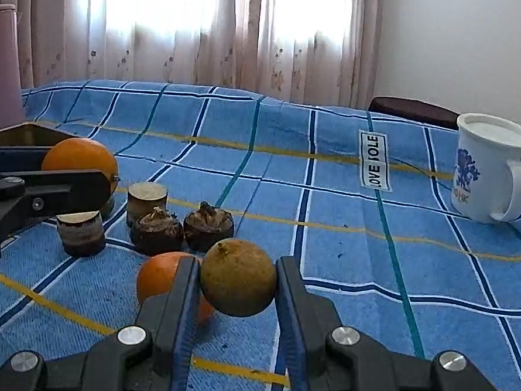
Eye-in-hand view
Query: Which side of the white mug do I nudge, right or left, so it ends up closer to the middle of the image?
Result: Right
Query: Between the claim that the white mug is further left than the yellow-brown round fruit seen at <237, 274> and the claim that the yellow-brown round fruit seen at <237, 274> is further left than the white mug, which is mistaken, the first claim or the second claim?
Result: The first claim
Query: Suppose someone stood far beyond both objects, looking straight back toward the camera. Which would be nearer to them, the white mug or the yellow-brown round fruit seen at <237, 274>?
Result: The white mug
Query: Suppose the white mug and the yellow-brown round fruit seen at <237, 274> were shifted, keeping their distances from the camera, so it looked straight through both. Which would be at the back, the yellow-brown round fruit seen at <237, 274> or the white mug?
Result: The white mug
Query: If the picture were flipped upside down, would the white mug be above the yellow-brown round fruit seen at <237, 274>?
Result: No
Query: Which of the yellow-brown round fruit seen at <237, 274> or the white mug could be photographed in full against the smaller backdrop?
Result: The yellow-brown round fruit
